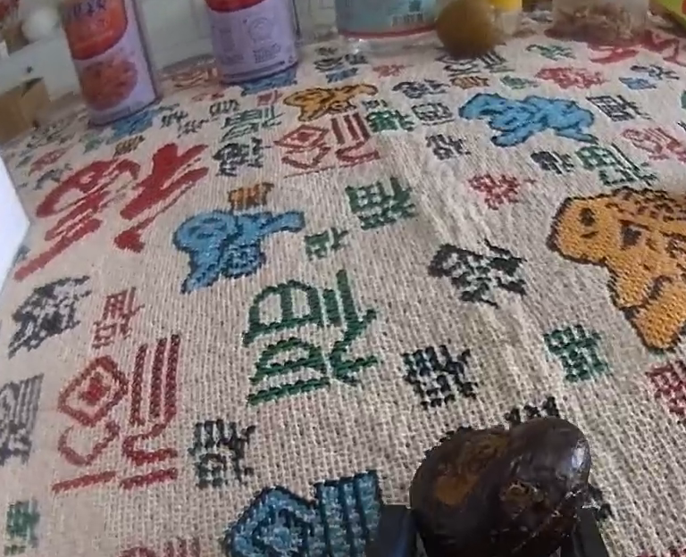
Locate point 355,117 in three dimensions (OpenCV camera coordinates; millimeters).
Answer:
(4, -95, 316)

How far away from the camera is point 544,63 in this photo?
36.1 centimetres

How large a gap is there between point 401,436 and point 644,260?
11.4 centimetres

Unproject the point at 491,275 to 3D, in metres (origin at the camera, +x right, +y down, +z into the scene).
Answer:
(0.052, -0.002, 0.190)

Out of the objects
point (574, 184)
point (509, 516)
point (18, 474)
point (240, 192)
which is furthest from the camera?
point (240, 192)

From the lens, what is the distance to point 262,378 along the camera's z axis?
17.3 cm

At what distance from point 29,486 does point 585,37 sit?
478 mm

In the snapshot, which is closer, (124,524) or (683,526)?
(683,526)

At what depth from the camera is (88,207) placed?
298 millimetres

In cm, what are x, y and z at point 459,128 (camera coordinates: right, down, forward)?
(5.8, -8.1, 28.3)

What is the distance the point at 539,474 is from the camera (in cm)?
9.8

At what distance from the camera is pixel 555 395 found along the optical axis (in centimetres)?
14.5

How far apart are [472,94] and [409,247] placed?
158mm

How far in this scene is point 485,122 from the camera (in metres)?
0.285

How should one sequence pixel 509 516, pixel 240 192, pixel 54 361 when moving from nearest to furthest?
pixel 509 516, pixel 54 361, pixel 240 192

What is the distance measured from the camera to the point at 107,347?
0.661 feet

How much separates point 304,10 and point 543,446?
270.5 centimetres

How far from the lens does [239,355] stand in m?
0.183

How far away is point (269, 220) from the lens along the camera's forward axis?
0.245 m

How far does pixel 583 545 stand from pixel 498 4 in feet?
1.362

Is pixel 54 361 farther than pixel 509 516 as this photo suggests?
Yes

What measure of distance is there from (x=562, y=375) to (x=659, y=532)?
5.6 cm

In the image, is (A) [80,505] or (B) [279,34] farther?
(B) [279,34]
